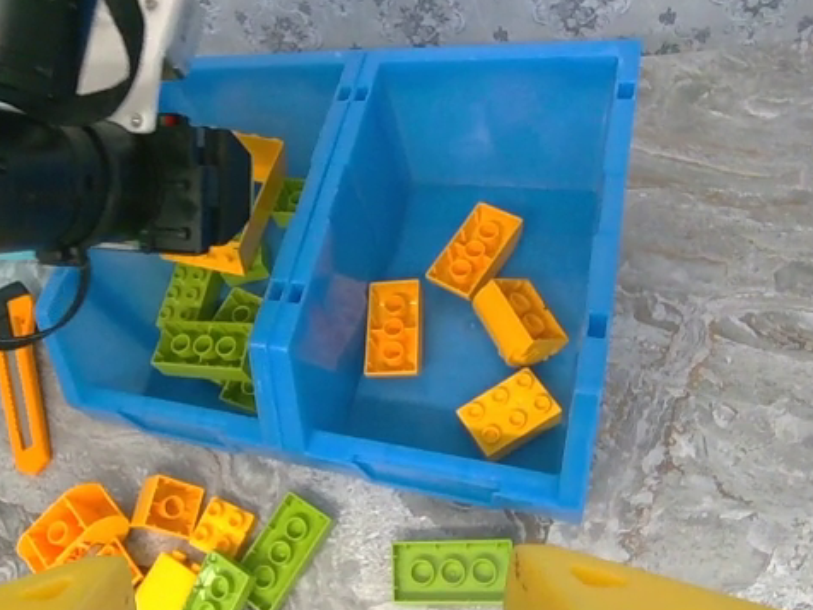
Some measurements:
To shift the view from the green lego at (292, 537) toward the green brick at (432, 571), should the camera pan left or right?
Right.

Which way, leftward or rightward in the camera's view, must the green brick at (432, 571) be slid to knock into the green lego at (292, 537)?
Leftward.

